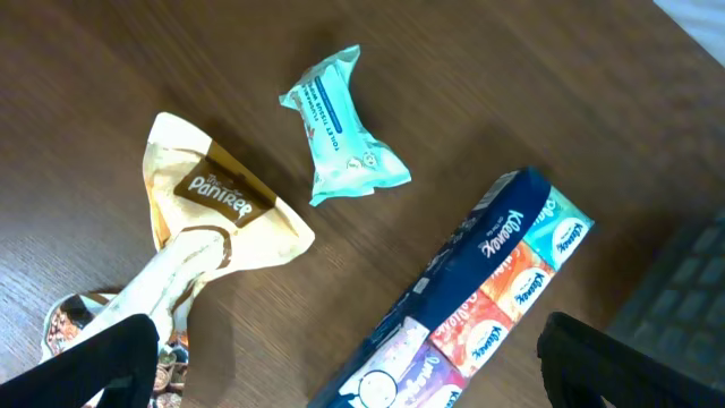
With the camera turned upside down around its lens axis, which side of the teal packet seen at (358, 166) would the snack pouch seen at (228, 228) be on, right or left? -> right
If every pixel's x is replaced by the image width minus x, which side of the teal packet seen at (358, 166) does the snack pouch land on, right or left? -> right
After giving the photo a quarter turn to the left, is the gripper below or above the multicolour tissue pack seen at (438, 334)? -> below
